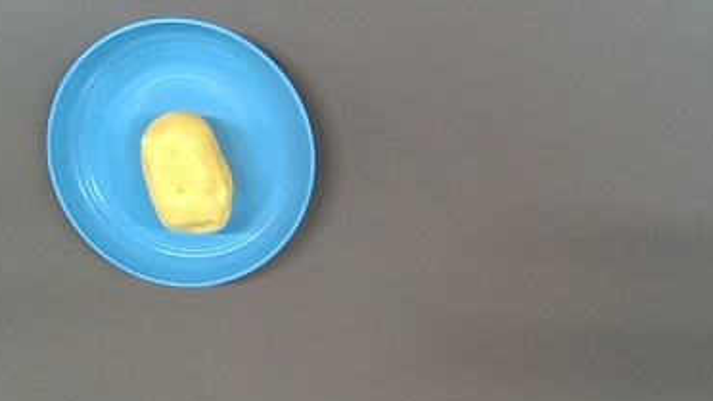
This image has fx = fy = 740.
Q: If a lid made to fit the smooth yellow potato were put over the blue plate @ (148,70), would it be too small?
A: yes
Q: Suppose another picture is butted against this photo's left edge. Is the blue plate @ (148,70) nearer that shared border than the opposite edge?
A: yes
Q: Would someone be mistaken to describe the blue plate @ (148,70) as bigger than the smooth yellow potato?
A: no
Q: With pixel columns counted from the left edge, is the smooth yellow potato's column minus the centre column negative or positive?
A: negative
